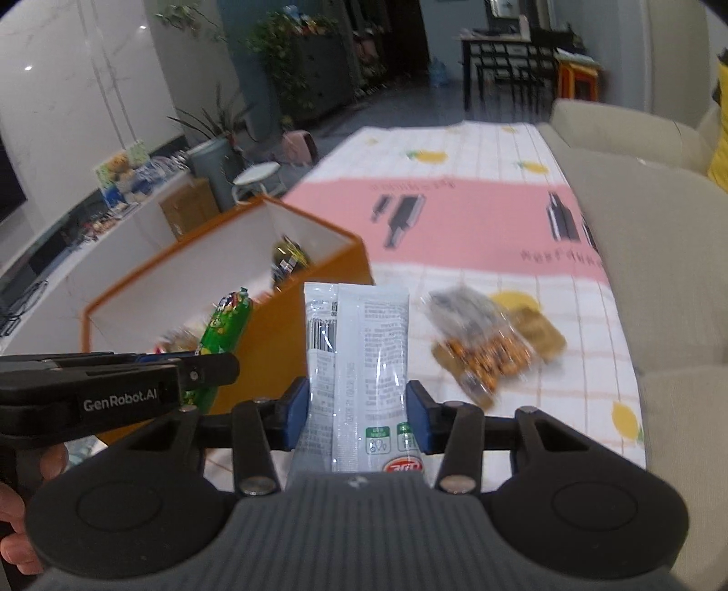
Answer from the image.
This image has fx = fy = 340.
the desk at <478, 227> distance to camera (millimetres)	485
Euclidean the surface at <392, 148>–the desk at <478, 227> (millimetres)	461
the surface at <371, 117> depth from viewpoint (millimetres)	2907
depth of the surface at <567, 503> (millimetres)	45
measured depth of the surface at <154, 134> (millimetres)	1588
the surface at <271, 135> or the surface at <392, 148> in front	surface at <392, 148>
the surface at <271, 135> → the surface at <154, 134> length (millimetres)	1331
